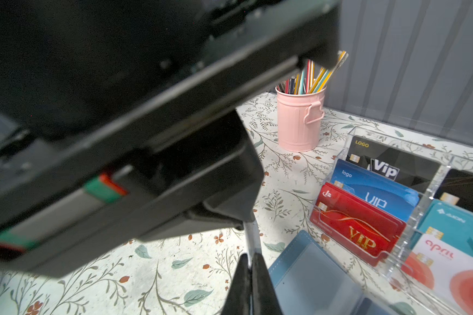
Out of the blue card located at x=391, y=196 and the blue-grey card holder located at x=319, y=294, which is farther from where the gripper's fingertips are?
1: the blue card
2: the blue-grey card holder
1: the blue card
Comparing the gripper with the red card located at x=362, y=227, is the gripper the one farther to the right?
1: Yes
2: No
2: No
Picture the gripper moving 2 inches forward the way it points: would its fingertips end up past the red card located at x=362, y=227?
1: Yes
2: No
2: No
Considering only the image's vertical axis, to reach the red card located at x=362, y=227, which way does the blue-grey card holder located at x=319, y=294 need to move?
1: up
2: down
1: up
